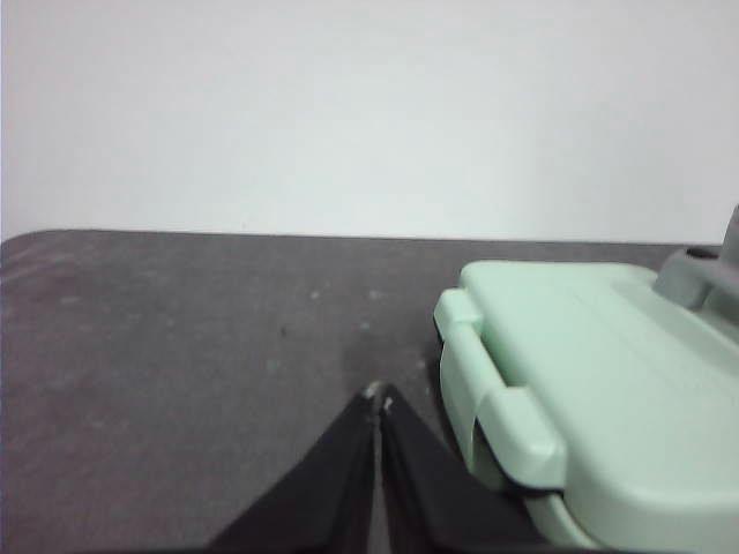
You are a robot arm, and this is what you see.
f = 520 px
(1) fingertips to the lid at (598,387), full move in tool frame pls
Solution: You'd move 11.1 centimeters to the right, 7.5 centimeters down and 12.6 centimeters forward.
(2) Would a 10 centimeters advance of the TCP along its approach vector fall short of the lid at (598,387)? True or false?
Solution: True
